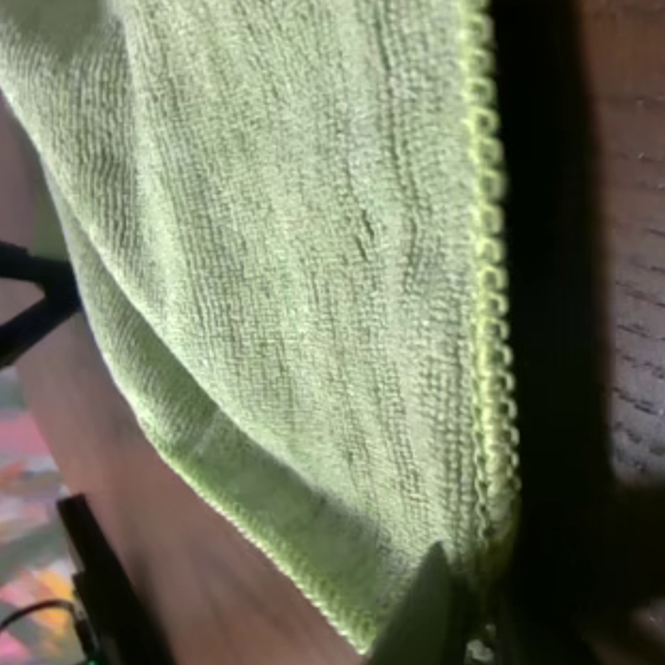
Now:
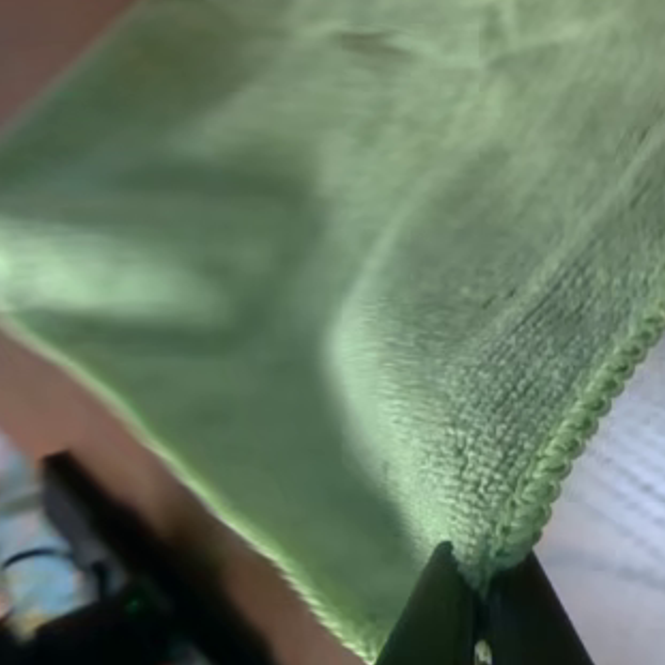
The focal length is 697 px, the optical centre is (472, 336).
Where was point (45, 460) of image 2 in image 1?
[61, 503]
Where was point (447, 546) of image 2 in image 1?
on the gripper
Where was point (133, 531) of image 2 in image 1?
[121, 582]
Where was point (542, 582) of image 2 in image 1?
on the gripper
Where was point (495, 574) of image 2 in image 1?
on the gripper
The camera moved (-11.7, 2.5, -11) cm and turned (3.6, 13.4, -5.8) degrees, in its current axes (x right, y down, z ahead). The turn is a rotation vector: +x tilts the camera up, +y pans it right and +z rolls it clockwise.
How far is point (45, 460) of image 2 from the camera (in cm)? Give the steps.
In image 1: (61, 503)
Lens distortion: small
Without the rotation = (61, 503) rotated by (-3.6, -13.4, 5.8) degrees = (-232, 528)
Disparity in x = -232 − 45 = -277 px
Pixels from centre = -232 − 472 = -704 px
Depth = (focal length × move right − pixels from centre × move ahead) / disparity = (697 × (-11.7) − (-704) × (-11)) / (-277) = (-8154.9 − 7744) / (-277) = -15898.9 / (-277) = 57.4 cm
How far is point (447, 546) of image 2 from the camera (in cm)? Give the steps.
In image 1: it moves with the camera, so can't triangulate
Depth ≈ 8.9 cm
